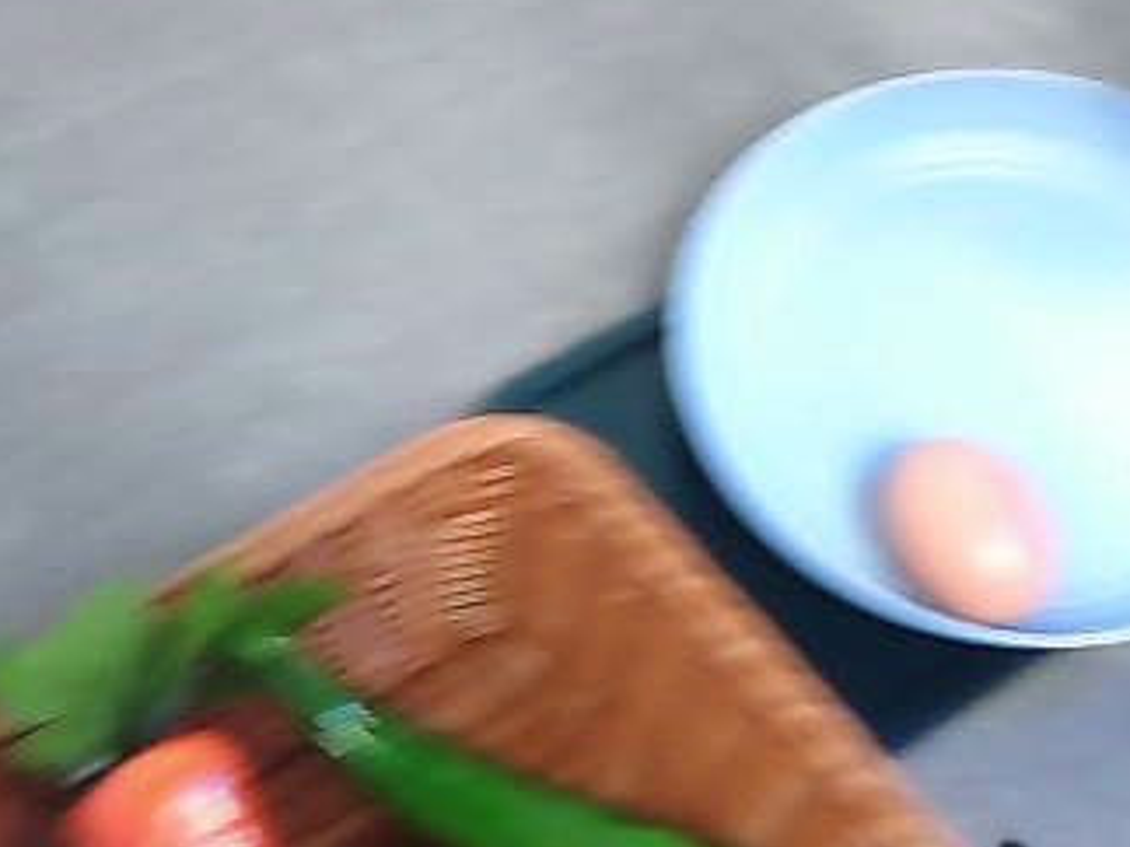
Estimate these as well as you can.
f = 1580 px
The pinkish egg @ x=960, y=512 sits 453 mm from the camera.
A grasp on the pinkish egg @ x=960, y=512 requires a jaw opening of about 43 mm.
